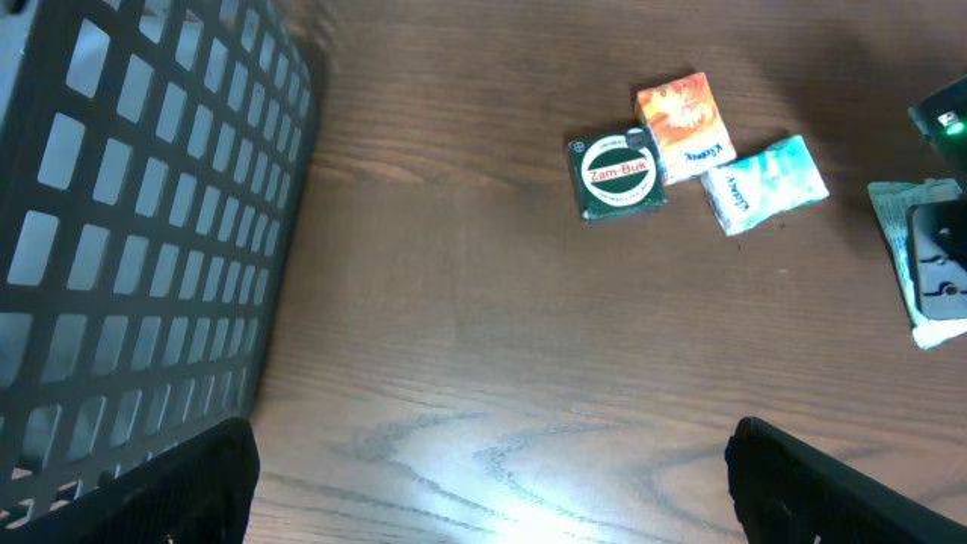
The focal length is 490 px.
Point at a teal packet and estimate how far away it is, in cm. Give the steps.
Location: (766, 183)
Edge pixels: (713, 206), (814, 165)
Span in pixels = √((814 - 713)² + (206 - 165)²) = 109 px
Actual span ≈ 7.6 cm
Depth = focal length · actual span / span in pixels = 490 · 7.6 / 109 = 34.2 cm
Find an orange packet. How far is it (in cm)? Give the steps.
Location: (676, 106)
Edge pixels: (666, 83), (701, 173)
Span in pixels = √((701 - 666)² + (173 - 83)²) = 97 px
Actual span ≈ 7.5 cm
Depth = focal length · actual span / span in pixels = 490 · 7.5 / 97 = 37.9 cm
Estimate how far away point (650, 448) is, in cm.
36.9
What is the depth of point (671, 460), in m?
0.37
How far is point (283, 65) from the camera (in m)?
0.32
